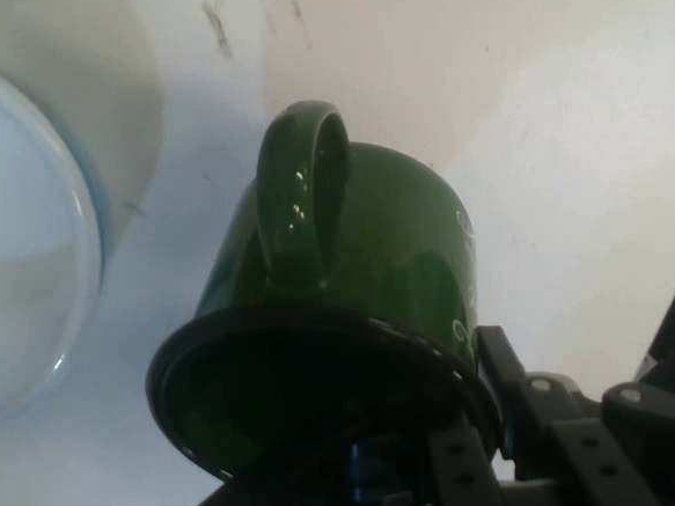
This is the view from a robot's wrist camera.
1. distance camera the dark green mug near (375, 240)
Approximately 6.2 in
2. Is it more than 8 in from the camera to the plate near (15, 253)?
Yes
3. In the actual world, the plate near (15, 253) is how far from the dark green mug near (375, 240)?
Approximately 8.5 in
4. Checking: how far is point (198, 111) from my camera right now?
Approximately 11.7 in
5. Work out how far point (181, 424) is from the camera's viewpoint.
Approximately 7.0 in
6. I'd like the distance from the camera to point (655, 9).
Approximately 11.1 in
